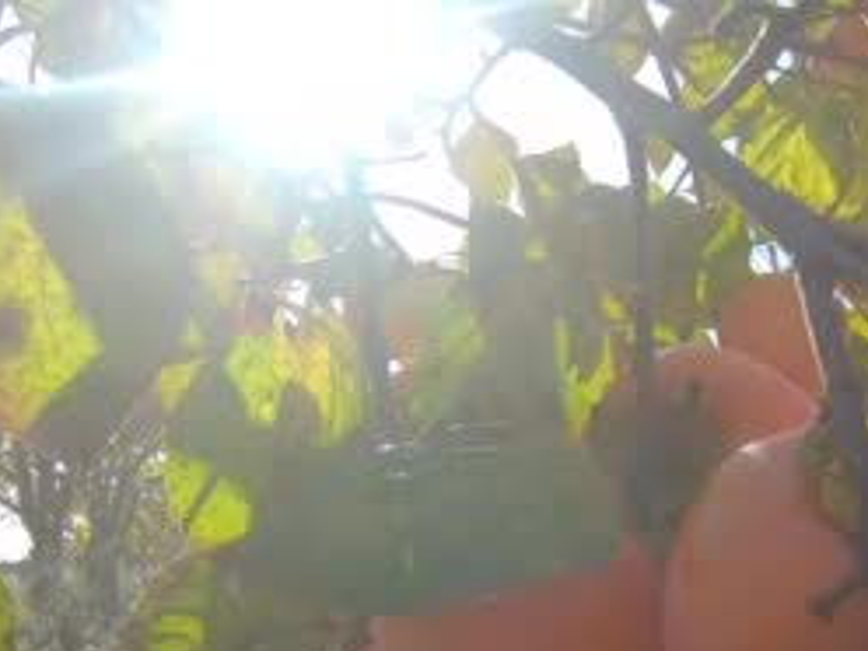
How far off is the green leaf near 435,519 from whoever took this picture? -> Approx. 55.5 cm.
